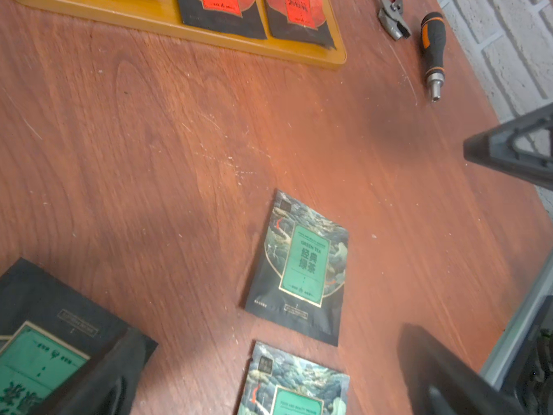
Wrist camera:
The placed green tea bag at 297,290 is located 11.5 cm from the end effector's fingertips.
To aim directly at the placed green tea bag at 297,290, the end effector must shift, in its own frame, down.
